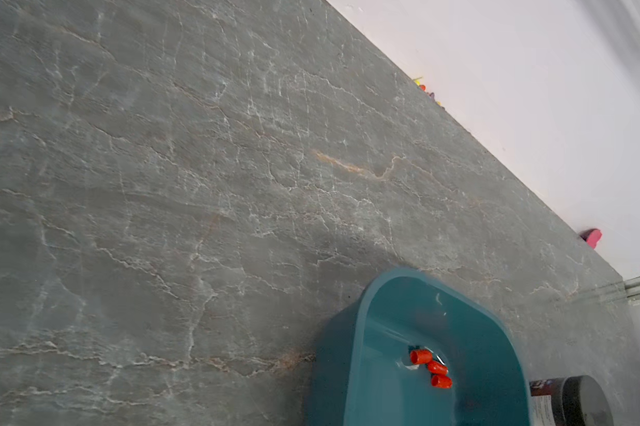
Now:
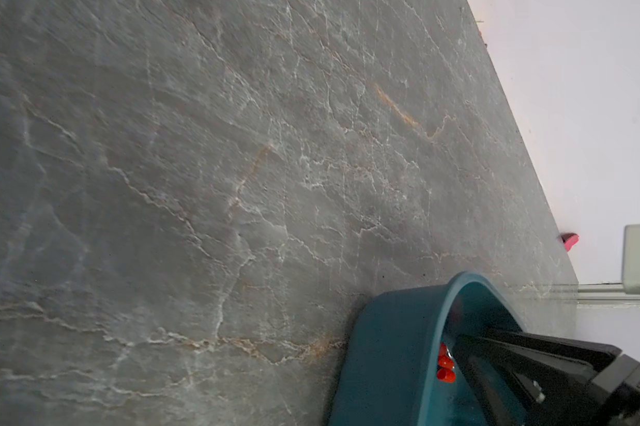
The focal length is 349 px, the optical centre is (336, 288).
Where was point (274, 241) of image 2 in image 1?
[233, 280]
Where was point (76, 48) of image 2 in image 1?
[72, 182]
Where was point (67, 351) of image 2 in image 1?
[73, 373]
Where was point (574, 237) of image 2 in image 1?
[595, 232]
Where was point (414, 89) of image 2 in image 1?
[354, 144]
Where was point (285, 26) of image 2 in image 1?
[224, 131]
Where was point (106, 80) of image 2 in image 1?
[93, 195]
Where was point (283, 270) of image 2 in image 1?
[244, 301]
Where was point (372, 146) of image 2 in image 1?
[318, 195]
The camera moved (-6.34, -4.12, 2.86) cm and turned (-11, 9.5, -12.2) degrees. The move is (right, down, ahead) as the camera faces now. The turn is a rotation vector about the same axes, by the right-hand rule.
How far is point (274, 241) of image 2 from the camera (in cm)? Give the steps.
In image 1: (233, 280)
Lens distortion: small
Without the rotation = (233, 280) rotated by (11, -9.5, 12.2) degrees = (174, 179)
Disparity in x = 174 - 274 = -100 px
Pixels from centre = 174 - 336 = -162 px
Depth = (focal length · move right - pixels from centre · move ahead) / disparity = (349 · (-6.34) - (-162) · 2.86) / (-100) = (-2212.66 - (-463.32)) / (-100) = -1749.34 / (-100) = 17.5 cm
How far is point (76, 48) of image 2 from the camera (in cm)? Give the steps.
In image 1: (72, 182)
Lens distortion: small, but non-square pixels can throw off triangulation
Estimated depth ≈ 11.8 cm
